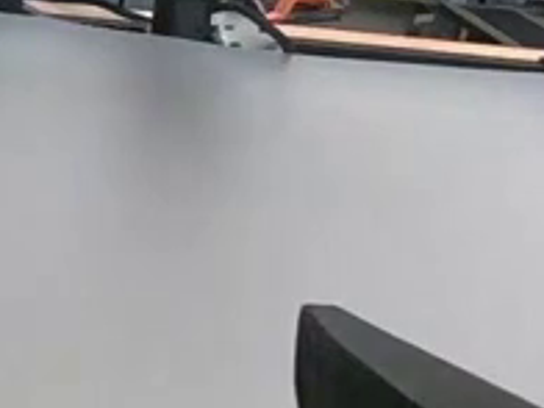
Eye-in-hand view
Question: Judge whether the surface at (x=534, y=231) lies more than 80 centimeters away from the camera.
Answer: No.

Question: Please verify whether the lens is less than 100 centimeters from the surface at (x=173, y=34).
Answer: Yes.

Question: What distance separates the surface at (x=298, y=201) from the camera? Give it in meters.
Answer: Its depth is about 0.572 meters.

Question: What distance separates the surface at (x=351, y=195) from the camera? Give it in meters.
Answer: Roughly 0.591 meters from the viewpoint.

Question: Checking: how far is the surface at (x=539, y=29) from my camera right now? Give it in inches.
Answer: Roughly 103.8 inches from the viewpoint.

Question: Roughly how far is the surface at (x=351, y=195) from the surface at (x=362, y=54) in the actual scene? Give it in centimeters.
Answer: Best guess: 30.6 centimeters.

